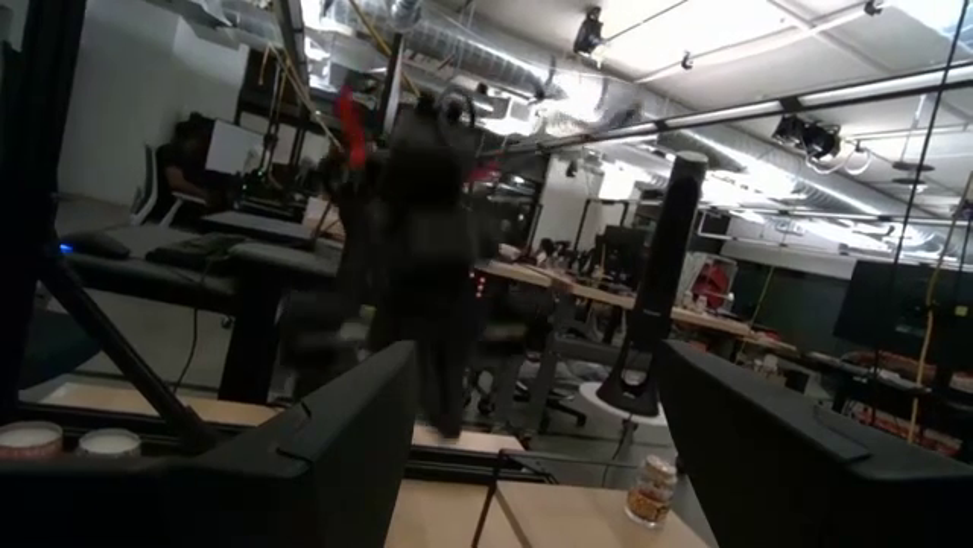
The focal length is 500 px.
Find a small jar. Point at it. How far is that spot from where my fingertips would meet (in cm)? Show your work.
Where the fingertips would meet: pixel (538, 359), depth ≈ 10.9 cm
Small jar: pixel (649, 493), depth ≈ 49.1 cm
Forward = object depth − fingertip depth = 49.1 − 10.9 = 38.2 cm
Right of the fingertips ≈ 14.9 cm
Down from the fingertips ≈ 19.9 cm
Total distance = √(forward² + right² + down²) = √(38.2² + 14.9² + 19.9²) = 45.6 cm
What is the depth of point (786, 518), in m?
0.07
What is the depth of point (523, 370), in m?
2.95
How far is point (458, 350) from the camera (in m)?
0.33
